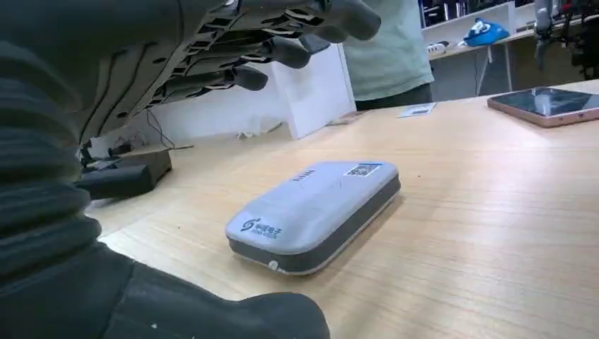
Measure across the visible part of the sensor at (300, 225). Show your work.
Actual size ≈ 12.8 cm
Edges: (245, 258), (397, 169)
Size in pixels = √((397 - 245)² + (258 - 169)²) = 176 px
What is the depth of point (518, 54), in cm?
232.7
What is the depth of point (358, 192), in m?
0.21
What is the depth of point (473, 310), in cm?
12.8
